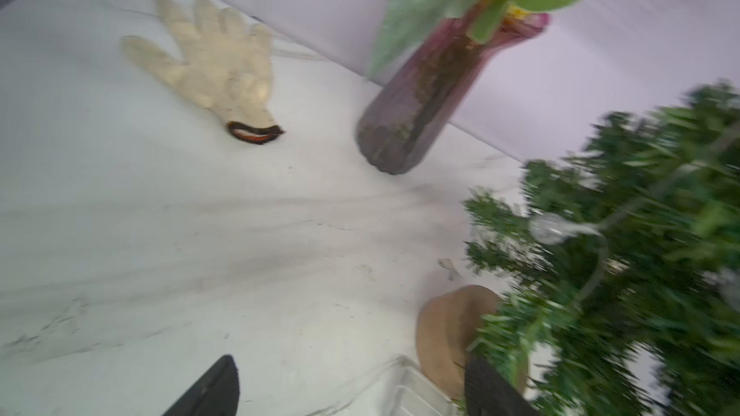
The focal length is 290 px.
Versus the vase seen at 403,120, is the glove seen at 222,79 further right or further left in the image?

Left.

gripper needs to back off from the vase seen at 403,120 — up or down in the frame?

Down.

